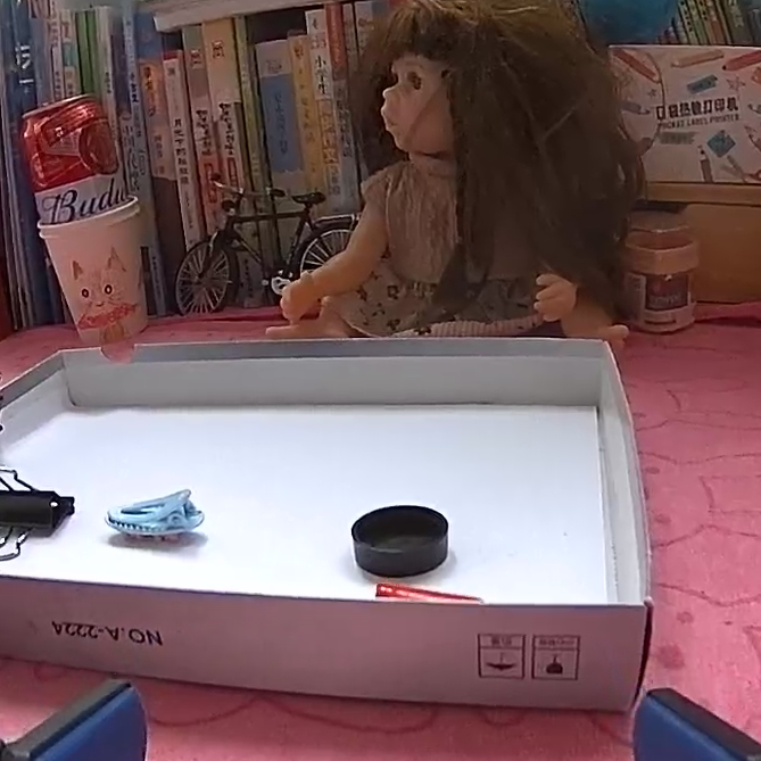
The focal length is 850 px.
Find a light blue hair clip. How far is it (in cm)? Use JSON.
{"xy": [158, 517], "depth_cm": 30.8}
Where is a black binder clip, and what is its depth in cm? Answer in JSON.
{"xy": [27, 511], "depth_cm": 32.1}
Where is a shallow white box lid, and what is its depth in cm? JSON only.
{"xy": [226, 647], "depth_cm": 22.9}
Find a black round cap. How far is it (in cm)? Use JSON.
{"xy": [399, 539], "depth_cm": 29.7}
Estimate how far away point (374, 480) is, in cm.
35.0
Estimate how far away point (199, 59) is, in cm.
57.8
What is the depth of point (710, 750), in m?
0.10
